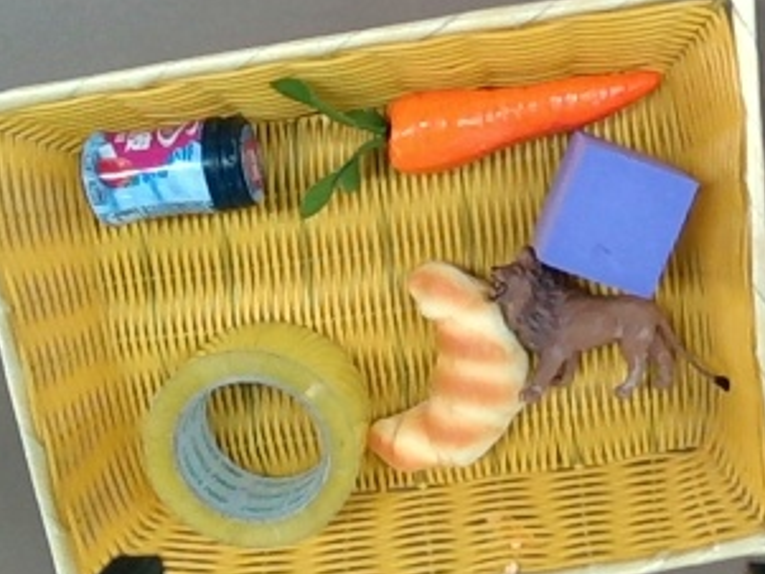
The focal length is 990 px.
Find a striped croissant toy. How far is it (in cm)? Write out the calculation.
Pixel: (481, 369)
Edges: (432, 466), (479, 279)
Apparent size = sqrt((479 - 432)^2 + (466 - 279)^2) = 193 px
Real size ≈ 10.4 cm
Distance from the camera = focal length * real size / apparent size = 990 * 10.4 / 193 = 53.3 cm
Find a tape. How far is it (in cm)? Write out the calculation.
Pixel: (232, 504)
Edges: (180, 518), (343, 354)
Apparent size = sqrt((343 - 180)^2 + (518 - 354)^2) = 231 px
Real size ≈ 12.0 cm
Distance from the camera = focal length * real size / apparent size = 990 * 12.0 / 231 = 51.4 cm
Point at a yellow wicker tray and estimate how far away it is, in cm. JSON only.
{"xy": [601, 488], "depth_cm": 54.4}
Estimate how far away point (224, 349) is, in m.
0.53
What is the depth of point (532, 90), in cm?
50.1
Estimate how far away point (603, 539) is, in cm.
51.8
